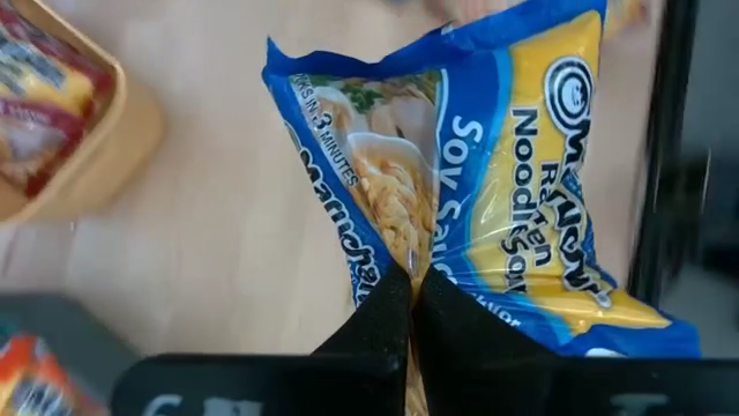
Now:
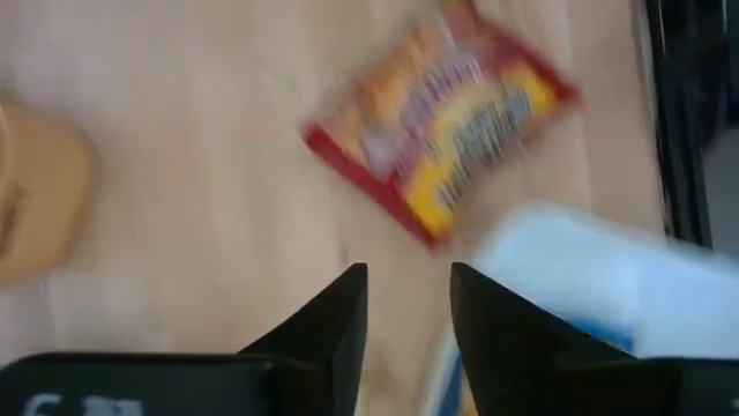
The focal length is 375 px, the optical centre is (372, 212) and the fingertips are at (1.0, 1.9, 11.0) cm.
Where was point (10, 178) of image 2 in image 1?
[108, 131]
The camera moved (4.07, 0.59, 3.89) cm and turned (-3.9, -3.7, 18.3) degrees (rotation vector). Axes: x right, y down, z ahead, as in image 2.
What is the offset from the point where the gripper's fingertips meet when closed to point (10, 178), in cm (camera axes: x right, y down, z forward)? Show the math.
In image 1: (108, 131)
Lens distortion: small
Without the rotation = (108, 131) rotated by (3.9, 3.7, -18.3) degrees = (125, 189)
Shift in x = 125 - 10 = 115 px
Pixels from centre = 125 - 372 = -247 px
Depth = (focal length * move right - pixels from centre * move ahead) / shift = (375 * 4.07 - (-247) * 3.89) / 115 = (1526.25 - (-960.83)) / 115 = 2487.08 / 115 = 21.6 cm
Right of the camera ≈ -21.1 cm
Down from the camera ≈ -2.0 cm
Offset = (right, down, depth) - fingertips = (-21.1, -2.0, 21.6) - (1.0, 1.9, 11.0) = (-22.1, -3.9, 10.6) cm
Is that point where the fingertips would close? no
